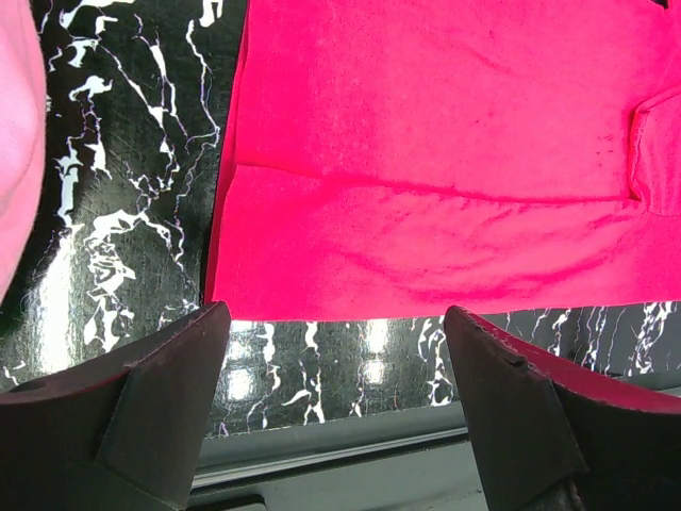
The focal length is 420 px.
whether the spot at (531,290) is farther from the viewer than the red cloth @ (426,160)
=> Yes
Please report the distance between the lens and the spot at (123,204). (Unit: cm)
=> 24.9 cm
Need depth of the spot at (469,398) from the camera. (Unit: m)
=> 0.122 m
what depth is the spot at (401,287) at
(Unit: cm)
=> 34.0 cm
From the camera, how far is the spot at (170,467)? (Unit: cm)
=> 9.7 cm
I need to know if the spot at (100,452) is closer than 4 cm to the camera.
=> No
